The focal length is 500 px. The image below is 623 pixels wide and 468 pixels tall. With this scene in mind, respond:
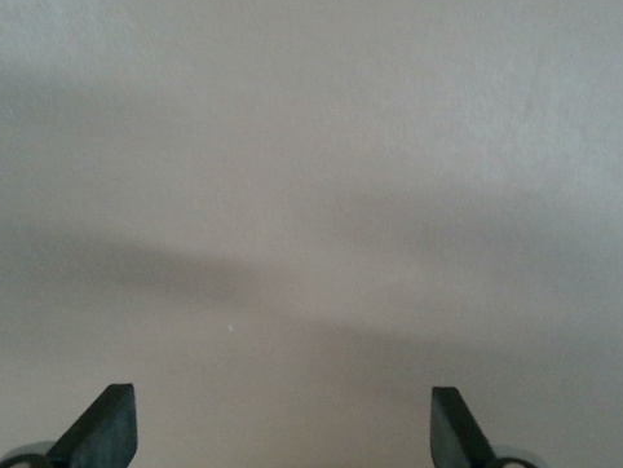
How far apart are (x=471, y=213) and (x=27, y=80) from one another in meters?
0.23

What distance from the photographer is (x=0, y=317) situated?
263mm

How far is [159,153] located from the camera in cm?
24.9

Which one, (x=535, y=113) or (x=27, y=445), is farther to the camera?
(x=27, y=445)

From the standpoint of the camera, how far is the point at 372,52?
24.5cm

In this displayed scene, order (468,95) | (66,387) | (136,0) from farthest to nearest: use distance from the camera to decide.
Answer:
1. (66,387)
2. (468,95)
3. (136,0)

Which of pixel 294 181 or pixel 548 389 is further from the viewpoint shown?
pixel 548 389

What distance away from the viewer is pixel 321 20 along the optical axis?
24.0cm

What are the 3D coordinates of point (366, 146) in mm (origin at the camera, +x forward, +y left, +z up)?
(255, -28, 45)

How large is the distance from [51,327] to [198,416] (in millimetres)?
94

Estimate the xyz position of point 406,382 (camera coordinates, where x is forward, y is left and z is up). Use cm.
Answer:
(28.8, -5.5, -8.5)

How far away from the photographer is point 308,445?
294mm

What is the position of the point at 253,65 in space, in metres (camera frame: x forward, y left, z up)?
(0.243, 0.028, 0.082)

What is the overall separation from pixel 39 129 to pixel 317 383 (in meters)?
0.20

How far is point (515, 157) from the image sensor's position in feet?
0.86

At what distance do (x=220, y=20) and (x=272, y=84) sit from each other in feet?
0.13

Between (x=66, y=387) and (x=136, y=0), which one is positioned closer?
(x=136, y=0)

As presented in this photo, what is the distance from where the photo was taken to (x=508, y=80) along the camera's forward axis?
0.25 m

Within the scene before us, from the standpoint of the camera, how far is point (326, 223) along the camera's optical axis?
26.3 centimetres

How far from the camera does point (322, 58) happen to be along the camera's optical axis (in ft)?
0.80

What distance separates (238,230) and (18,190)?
111 millimetres

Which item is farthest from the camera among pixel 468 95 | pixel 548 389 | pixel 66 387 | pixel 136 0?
pixel 548 389

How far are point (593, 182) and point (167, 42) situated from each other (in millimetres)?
232
